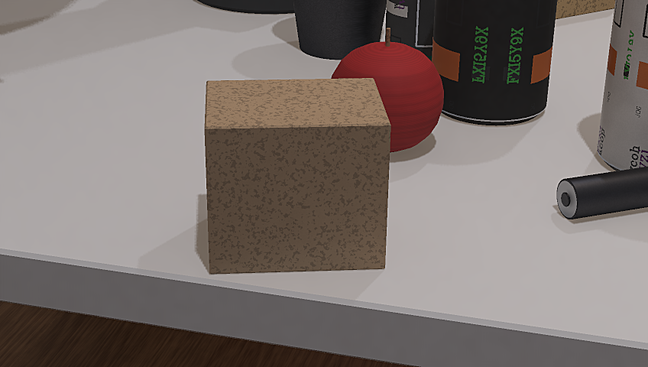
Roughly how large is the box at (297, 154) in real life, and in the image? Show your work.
Physical span ≈ 9.2 cm
Edge pixels: (296, 79), (299, 271)
Apparent span = √((299 − 296)² + (271 − 79)²) = 192 px
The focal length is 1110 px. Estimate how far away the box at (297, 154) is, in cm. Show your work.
Depth = focal length × physical span ÷ apparent span = 1110 × 9.2 ÷ 192 = 53.2 cm
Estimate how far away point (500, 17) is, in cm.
64.9
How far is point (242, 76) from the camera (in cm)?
75.9
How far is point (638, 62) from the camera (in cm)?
58.5
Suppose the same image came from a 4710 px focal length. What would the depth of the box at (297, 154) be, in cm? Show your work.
Depth = focal length × physical span ÷ apparent span = 4710 × 9.2 ÷ 192 = 225.7 cm
